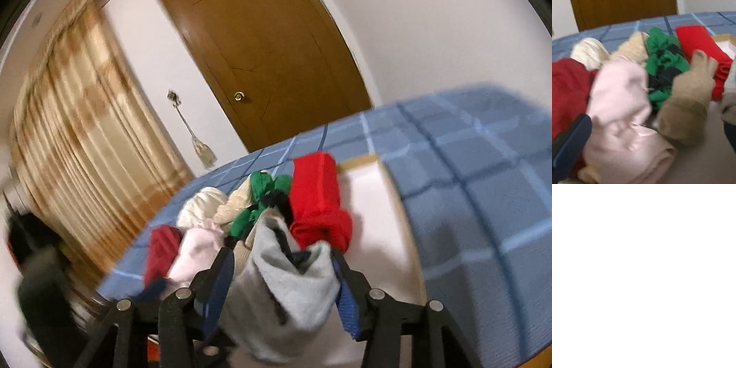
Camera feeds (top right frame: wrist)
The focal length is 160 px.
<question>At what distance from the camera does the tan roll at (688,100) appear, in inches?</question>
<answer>It's roughly 5.2 inches from the lens.</answer>
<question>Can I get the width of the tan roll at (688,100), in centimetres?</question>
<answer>Something like 3.7 centimetres.</answer>
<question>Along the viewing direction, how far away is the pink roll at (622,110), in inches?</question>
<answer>The pink roll at (622,110) sits about 5.1 inches away.</answer>
